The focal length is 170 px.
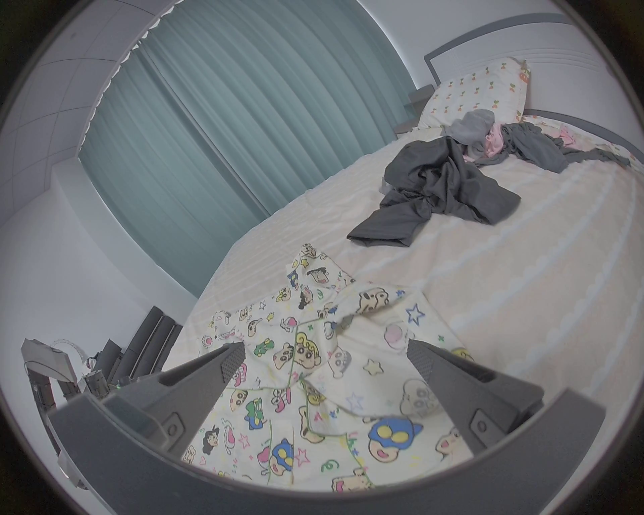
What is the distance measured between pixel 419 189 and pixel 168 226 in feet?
7.283

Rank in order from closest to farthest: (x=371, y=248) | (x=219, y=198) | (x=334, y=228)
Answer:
(x=371, y=248)
(x=334, y=228)
(x=219, y=198)

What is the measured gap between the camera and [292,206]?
1.064 m

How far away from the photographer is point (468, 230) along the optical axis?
22.7cm

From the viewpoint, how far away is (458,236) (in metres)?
0.233

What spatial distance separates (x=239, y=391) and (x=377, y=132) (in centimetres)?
166.9

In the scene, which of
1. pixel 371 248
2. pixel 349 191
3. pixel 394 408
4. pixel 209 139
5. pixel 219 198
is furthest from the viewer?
pixel 219 198

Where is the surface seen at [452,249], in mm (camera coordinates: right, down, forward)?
(199, -12, 225)

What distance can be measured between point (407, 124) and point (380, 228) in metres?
1.417

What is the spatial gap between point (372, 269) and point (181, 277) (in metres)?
2.530

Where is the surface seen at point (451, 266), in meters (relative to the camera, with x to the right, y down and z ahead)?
(0.182, 0.012, 0.209)

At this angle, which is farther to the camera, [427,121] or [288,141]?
[288,141]

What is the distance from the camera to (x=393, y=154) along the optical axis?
718 millimetres

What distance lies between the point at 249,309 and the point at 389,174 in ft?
1.624

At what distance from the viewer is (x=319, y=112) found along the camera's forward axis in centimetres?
107.7

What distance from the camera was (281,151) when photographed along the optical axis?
48.42 inches

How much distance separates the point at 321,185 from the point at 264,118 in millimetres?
753

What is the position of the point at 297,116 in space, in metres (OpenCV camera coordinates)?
(-0.183, -1.072, 1.086)

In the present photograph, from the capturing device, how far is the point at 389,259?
0.288 meters

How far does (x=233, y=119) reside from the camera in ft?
3.419

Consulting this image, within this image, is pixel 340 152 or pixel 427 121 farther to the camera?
pixel 340 152

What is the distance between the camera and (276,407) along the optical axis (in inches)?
7.58

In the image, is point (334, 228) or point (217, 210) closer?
point (334, 228)
